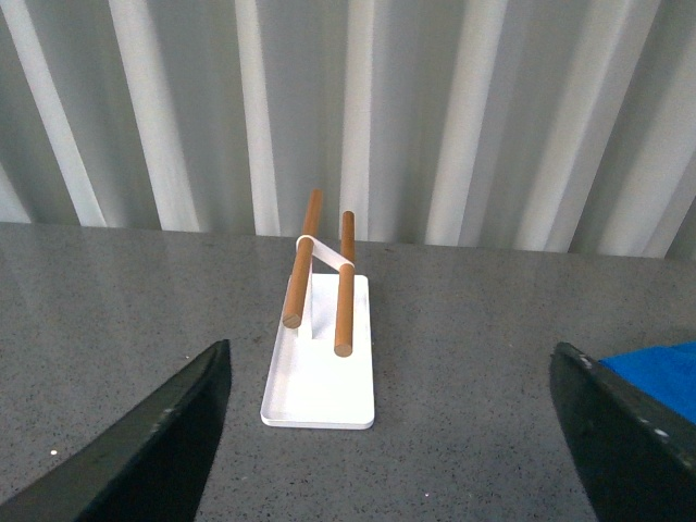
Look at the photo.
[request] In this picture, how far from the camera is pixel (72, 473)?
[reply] It's roughly 6.1 centimetres from the lens.
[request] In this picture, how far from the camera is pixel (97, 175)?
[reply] It's roughly 67.9 centimetres from the lens.
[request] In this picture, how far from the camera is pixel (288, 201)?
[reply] It's roughly 69.0 centimetres from the lens.
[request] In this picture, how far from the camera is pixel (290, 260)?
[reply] It's roughly 65.7 centimetres from the lens.
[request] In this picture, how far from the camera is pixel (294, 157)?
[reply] It's roughly 65.7 centimetres from the lens.
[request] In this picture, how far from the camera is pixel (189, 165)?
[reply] It's roughly 66.4 centimetres from the lens.
